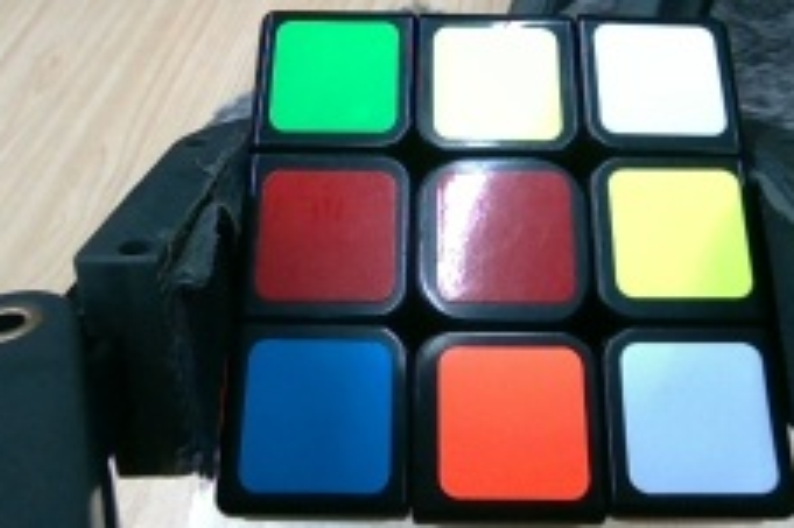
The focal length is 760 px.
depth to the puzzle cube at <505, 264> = 8.4 cm
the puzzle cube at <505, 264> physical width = 5.7 cm
